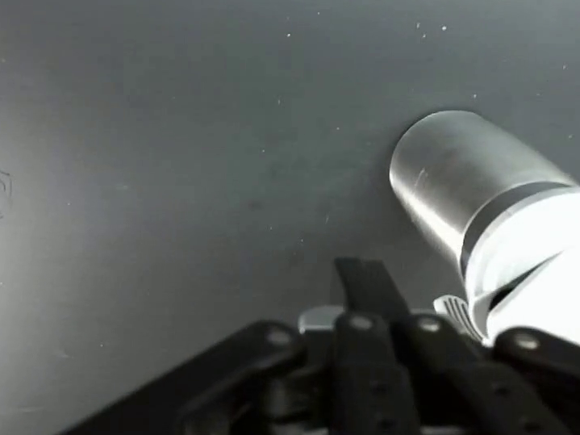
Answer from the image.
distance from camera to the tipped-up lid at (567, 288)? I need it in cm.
~28.1 cm
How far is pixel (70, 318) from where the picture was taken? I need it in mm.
~563 mm
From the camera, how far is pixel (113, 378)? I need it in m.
~0.584 m
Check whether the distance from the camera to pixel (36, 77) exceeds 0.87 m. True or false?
False
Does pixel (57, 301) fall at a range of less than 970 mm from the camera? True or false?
True
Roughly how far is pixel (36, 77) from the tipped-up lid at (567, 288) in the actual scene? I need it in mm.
~428 mm
